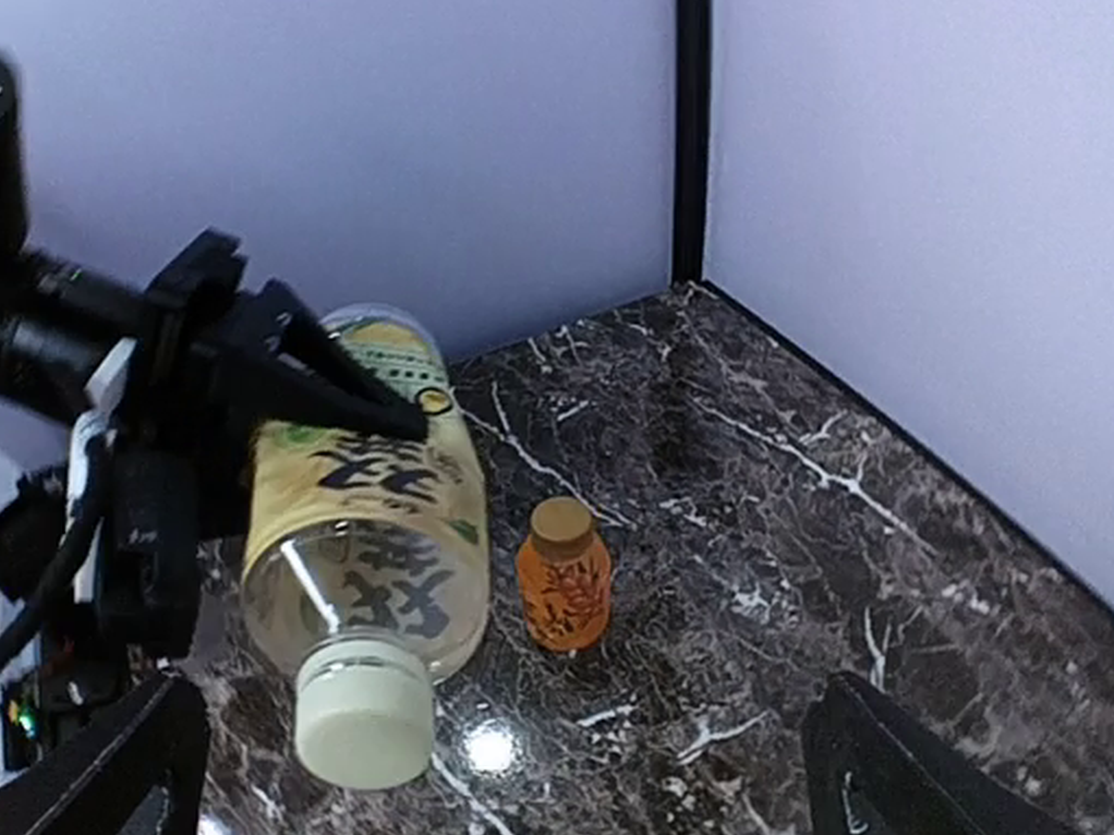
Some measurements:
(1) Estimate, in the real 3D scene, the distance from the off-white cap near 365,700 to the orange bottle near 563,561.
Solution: 0.329 m
